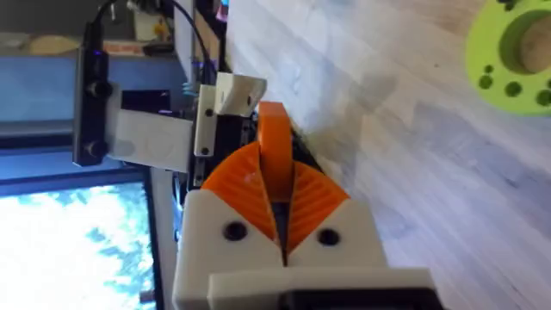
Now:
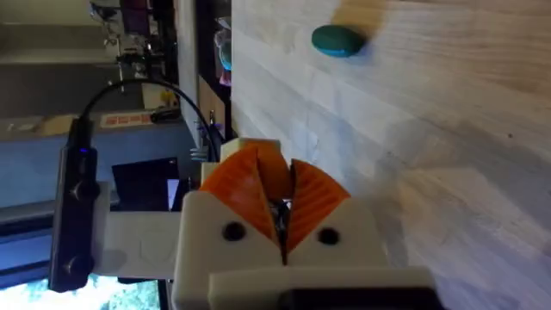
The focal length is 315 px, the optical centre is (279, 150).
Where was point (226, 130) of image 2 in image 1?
[220, 67]
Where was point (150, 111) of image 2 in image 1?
[142, 43]
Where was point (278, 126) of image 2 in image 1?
[268, 59]
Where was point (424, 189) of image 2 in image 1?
[375, 111]
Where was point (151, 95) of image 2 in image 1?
[144, 26]
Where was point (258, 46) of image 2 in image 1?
out of view
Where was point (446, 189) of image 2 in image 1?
[390, 111]
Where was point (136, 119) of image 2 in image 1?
[128, 49]
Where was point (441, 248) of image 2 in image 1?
[380, 157]
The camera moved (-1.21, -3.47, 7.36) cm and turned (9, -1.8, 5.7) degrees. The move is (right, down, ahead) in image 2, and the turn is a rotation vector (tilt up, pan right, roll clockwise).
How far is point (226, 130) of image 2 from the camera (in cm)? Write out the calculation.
Same point in image 1: (220, 67)
Lens distortion: small
Corrected for the turn = (220, 67) rotated by (-9, 1.8, -5.7) degrees = (226, 124)
Shift in y = 124 - 130 = -6 px, too small to triangulate
Depth by eye ≈ 141.3 cm
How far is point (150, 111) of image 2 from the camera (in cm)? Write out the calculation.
Same point in image 1: (142, 43)
Lens distortion: small
Corrected for the turn = (142, 43) rotated by (-9, 1.8, -5.7) degrees = (151, 109)
Shift in y = 109 - 111 = -2 px, too small to triangulate
Depth by eye ≈ 318.0 cm
